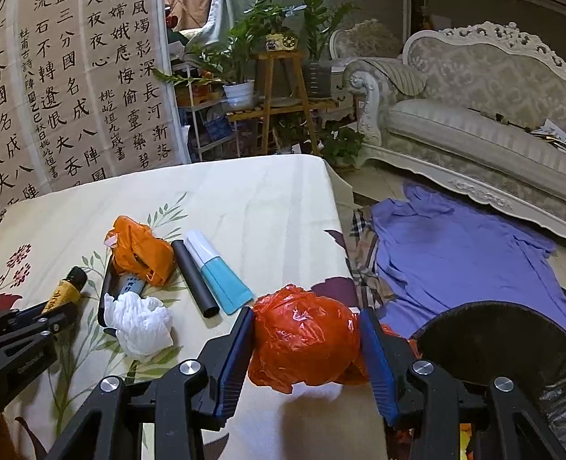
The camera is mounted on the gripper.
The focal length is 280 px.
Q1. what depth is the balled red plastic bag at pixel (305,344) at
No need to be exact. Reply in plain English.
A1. The camera sees the balled red plastic bag at pixel (305,344) at a depth of 10 cm.

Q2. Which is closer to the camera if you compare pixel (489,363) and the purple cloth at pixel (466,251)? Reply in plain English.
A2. Of pixel (489,363) and the purple cloth at pixel (466,251), the lower depth value goes to pixel (489,363).

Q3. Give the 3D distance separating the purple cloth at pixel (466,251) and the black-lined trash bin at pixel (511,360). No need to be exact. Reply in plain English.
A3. In the real scene, the purple cloth at pixel (466,251) and the black-lined trash bin at pixel (511,360) are separated by 98 cm, point to point.

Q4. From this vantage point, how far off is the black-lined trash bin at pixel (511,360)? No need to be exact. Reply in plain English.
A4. In this image, the depth of the black-lined trash bin at pixel (511,360) is roughly 22 cm.

